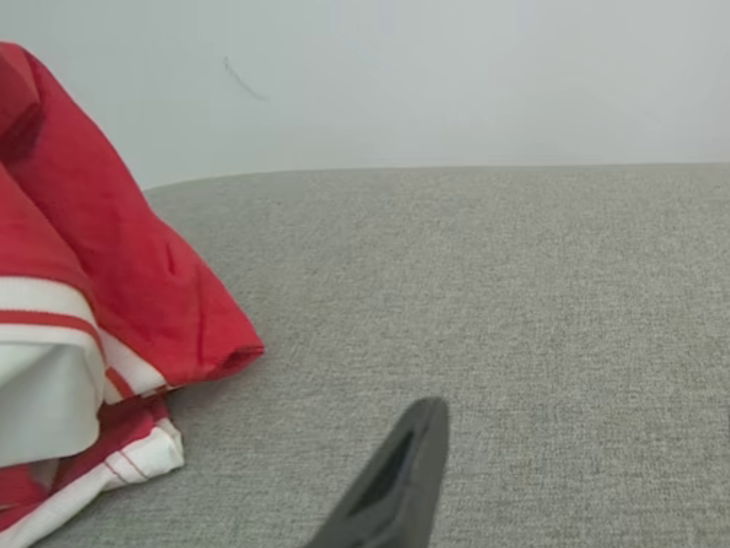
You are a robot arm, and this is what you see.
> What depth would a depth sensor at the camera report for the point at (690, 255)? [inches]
10.8 in
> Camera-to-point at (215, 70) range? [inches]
24.2 in
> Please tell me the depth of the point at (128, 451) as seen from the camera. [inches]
9.0 in
